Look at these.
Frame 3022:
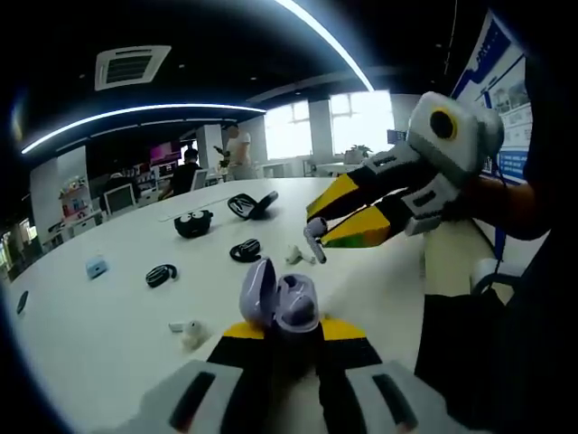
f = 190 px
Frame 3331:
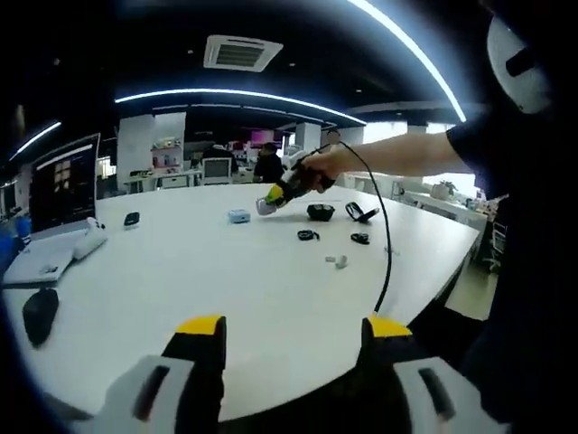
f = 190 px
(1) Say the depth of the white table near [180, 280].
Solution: 20.6 centimeters
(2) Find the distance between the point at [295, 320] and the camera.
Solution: 17.1 centimeters
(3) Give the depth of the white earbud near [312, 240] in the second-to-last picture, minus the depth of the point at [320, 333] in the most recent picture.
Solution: -2.4 centimeters
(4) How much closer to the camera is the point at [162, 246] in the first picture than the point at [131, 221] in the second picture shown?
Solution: 6.4 centimeters
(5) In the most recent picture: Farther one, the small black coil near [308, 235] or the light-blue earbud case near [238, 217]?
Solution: the light-blue earbud case
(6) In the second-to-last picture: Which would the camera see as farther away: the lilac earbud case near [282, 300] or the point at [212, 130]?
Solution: the point at [212, 130]
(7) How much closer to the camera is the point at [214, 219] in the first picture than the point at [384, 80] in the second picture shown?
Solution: 204.0 centimeters
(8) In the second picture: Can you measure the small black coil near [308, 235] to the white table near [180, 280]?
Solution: 24.5 centimeters
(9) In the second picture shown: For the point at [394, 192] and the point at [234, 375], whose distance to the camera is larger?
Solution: the point at [394, 192]
